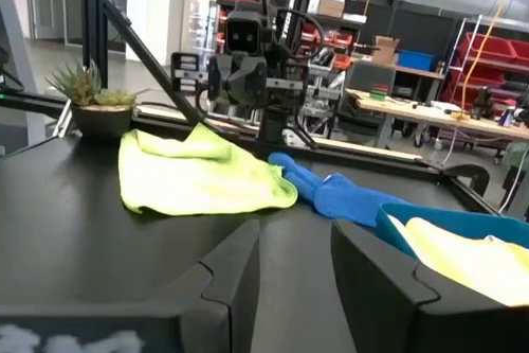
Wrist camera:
From which side should air be blown at the teal bin @ x=473, y=225 to move it toward the photo's middle, right or left?
Right
If the goal is to get the teal bin @ x=473, y=225 nearer the photo's vertical midline, should I tap its right or left side?
Right
